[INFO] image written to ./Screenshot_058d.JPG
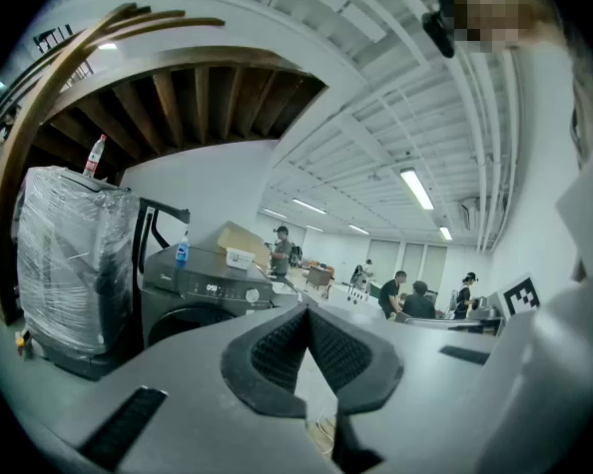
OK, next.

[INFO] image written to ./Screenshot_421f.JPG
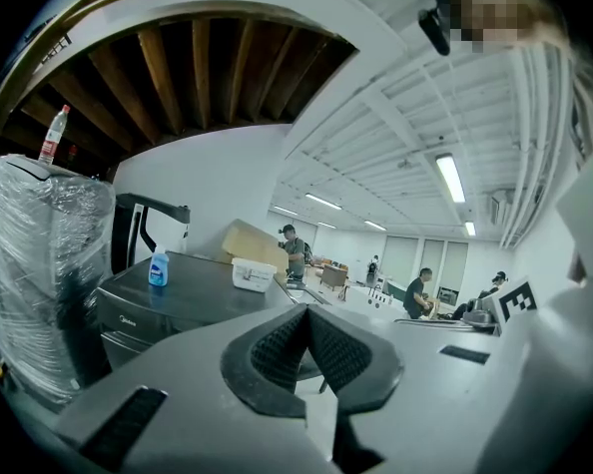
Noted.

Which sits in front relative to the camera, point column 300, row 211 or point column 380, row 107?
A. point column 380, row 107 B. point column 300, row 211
A

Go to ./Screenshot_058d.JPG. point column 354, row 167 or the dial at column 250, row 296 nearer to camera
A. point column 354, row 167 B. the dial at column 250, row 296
B

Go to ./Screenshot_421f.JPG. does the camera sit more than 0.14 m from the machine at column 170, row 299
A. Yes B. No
A

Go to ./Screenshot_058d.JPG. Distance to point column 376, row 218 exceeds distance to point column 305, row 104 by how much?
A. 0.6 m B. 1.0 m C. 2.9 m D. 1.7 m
C

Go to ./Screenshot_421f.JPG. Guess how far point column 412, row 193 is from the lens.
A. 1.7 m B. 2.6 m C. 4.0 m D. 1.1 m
B

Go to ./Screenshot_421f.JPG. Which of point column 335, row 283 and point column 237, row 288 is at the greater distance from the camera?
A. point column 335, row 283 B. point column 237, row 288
A

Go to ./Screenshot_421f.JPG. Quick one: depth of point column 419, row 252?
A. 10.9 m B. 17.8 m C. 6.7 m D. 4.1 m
D

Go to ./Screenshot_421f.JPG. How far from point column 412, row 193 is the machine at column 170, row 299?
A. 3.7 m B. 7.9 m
A

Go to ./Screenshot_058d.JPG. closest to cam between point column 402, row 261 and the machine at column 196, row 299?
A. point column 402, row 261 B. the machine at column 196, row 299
B

